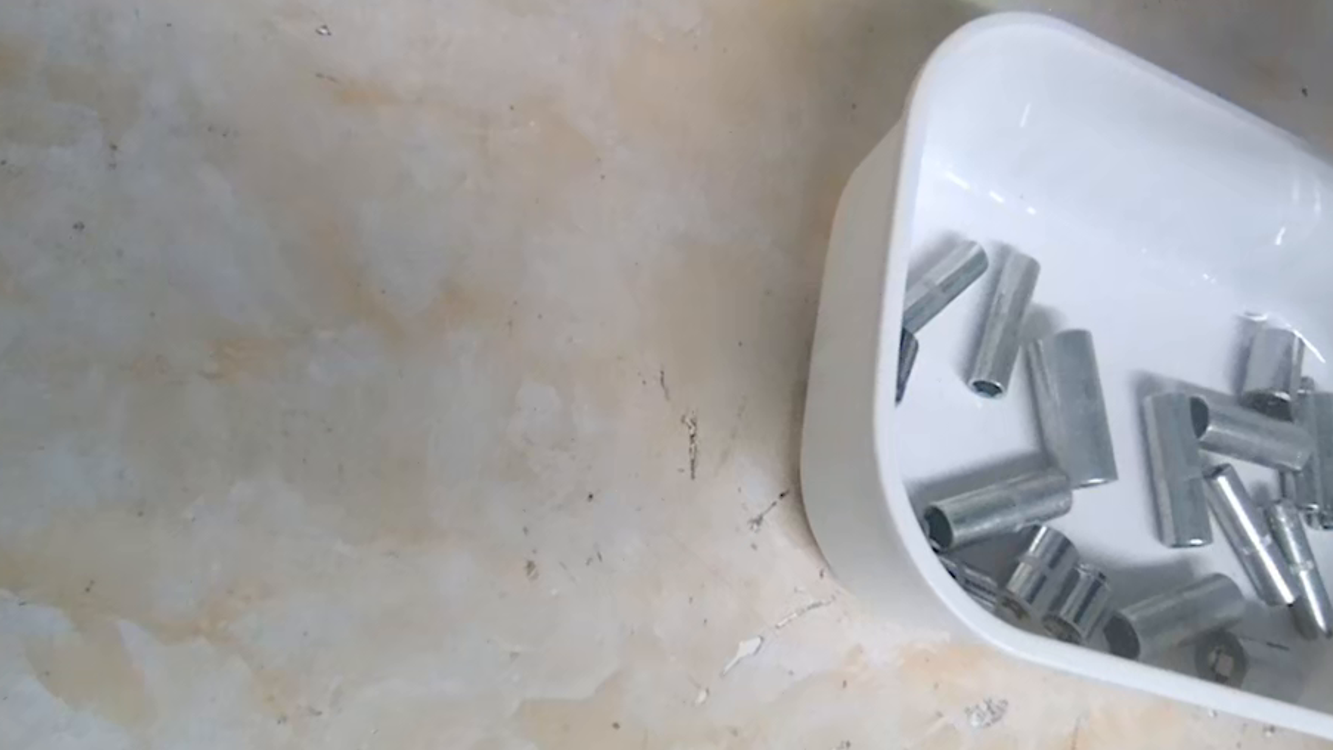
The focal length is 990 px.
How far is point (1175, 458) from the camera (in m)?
0.332
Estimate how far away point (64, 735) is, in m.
0.209
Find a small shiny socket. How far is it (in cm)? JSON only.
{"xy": [1059, 359], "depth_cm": 32.1}
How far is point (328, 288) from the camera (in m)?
0.249
